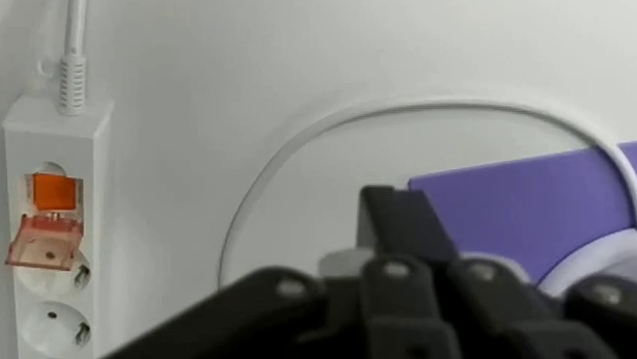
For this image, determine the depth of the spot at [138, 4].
From where the picture was taken, the spot at [138, 4] is about 365 mm away.
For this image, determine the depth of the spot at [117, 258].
From where the picture was taken, the spot at [117, 258] is about 440 mm away.
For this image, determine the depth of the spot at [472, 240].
From where the picture was taken, the spot at [472, 240] is about 440 mm away.
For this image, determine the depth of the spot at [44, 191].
From where the picture was taken, the spot at [44, 191] is about 370 mm away.
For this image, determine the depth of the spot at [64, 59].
From where the picture was taken, the spot at [64, 59] is about 356 mm away.
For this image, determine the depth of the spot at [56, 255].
From where the picture was taken, the spot at [56, 255] is about 376 mm away.
